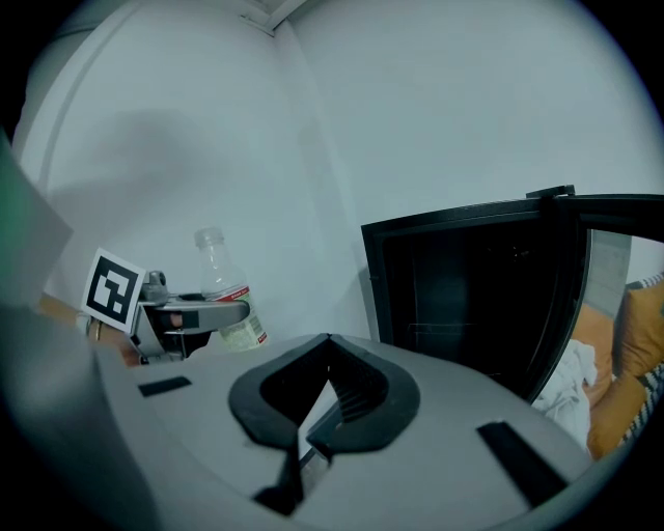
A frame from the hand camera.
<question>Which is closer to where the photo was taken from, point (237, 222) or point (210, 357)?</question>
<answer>point (210, 357)</answer>
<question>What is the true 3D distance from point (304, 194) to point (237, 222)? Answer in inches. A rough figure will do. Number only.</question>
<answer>13</answer>
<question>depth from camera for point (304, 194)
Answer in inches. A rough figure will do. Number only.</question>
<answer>26</answer>
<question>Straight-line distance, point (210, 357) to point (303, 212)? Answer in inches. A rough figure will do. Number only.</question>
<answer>24</answer>
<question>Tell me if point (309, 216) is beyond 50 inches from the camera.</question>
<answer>no</answer>
